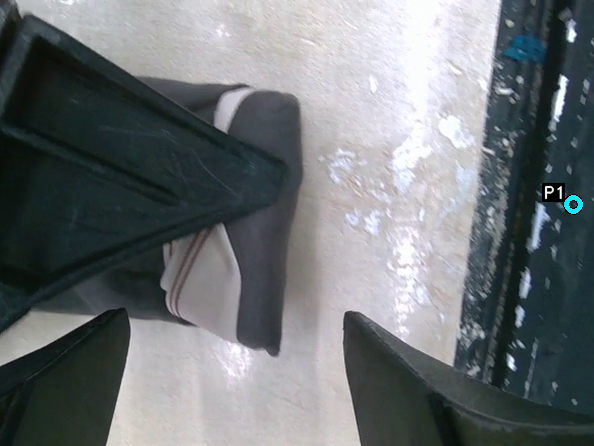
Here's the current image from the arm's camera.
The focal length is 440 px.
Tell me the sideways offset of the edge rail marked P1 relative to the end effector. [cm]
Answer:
right by 12.7
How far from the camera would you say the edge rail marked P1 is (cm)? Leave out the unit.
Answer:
16.5
